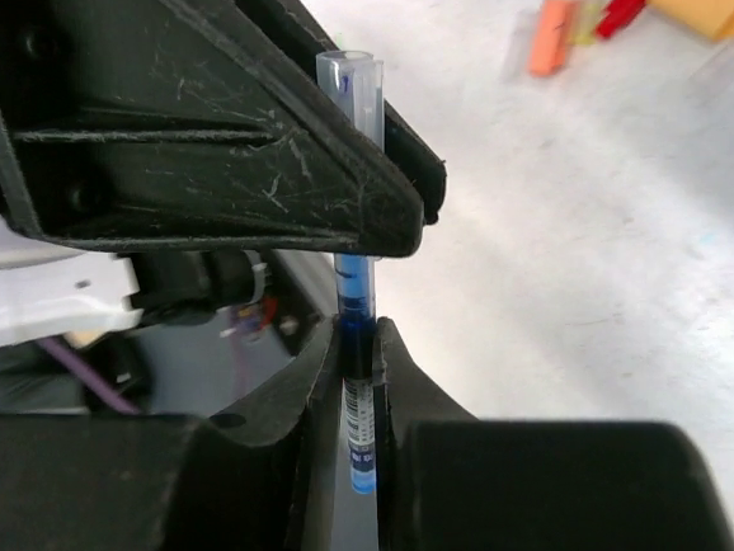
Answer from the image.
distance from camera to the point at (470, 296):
14 inches.
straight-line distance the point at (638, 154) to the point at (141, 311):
15 inches.
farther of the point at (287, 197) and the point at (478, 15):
The point at (478, 15).
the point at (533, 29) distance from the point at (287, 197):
10 inches.
